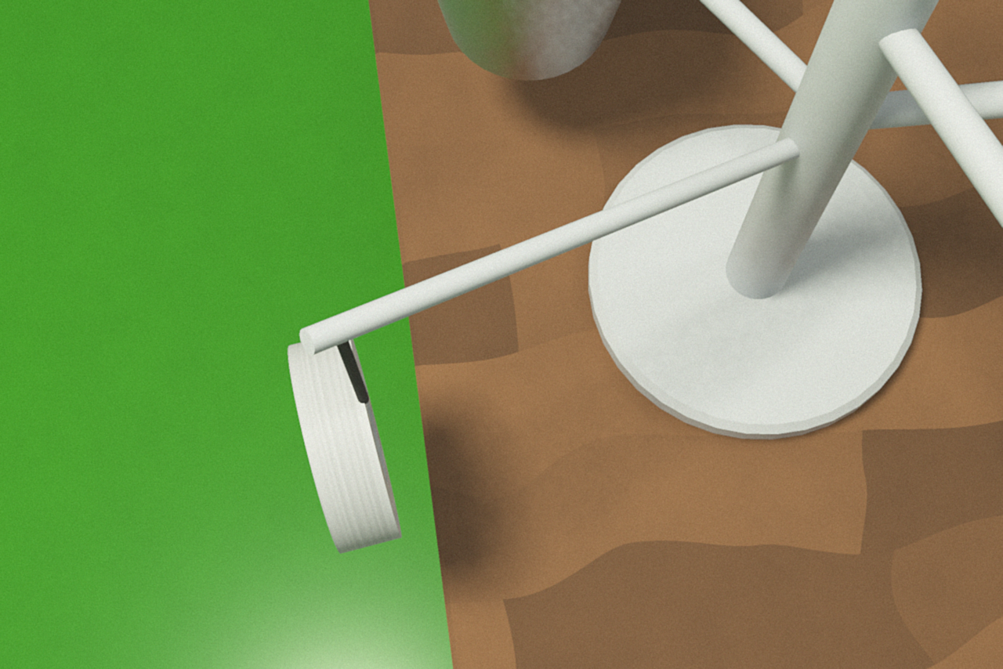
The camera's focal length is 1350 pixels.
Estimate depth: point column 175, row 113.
55.1 inches

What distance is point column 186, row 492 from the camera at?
50.1 inches

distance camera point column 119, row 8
56.7 inches

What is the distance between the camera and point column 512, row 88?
22.4 inches

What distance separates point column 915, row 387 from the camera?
20.7 inches

